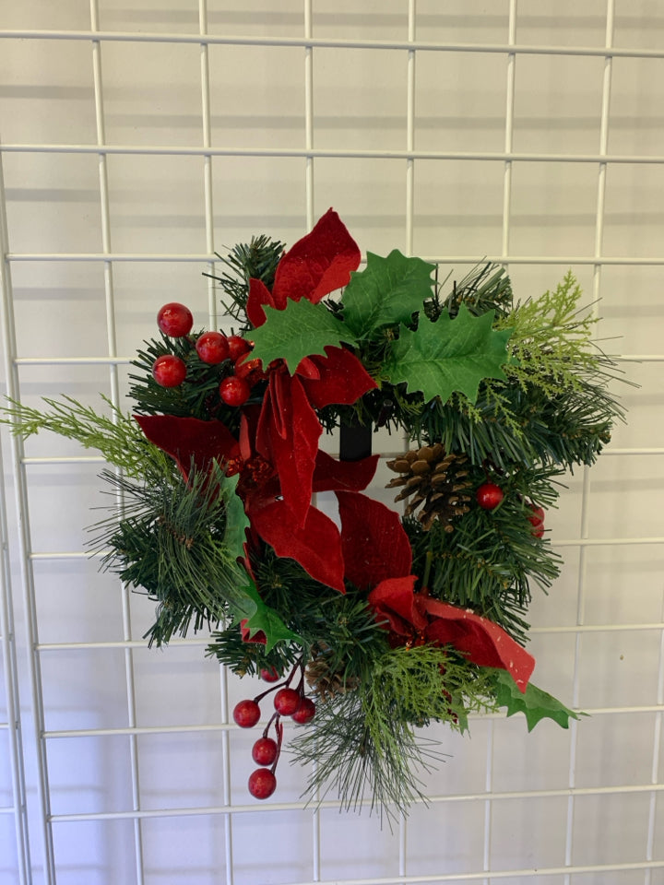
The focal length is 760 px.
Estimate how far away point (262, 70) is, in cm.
46.4
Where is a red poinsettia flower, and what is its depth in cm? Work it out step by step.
Pixel: (313, 372)
Edges: (296, 525), (329, 209)
Size in pixels = √((329 − 296)² + (525 − 209)²) = 318 px
True size ≈ 13.8 cm
Distance = focal length × true size ÷ size in pixels = 760 × 13.8 ÷ 318 = 33.0 cm
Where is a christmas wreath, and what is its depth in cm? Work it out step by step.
Pixel: (347, 550)
Edges: (342, 223), (342, 799)
Size in pixels = 799 − 223 = 576 px
True size ≈ 27.1 cm
Distance = focal length × true size ÷ size in pixels = 760 × 27.1 ÷ 576 = 35.8 cm
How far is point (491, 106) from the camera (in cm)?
47.6
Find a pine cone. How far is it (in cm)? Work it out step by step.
Pixel: (432, 484)
Edges: (409, 452), (453, 529)
Size in pixels = √((453 − 409)² + (529 − 452)²) = 89 px
True size ≈ 4.6 cm
Distance = focal length × true size ÷ size in pixels = 760 × 4.6 ÷ 89 = 39.3 cm
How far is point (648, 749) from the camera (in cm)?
56.4
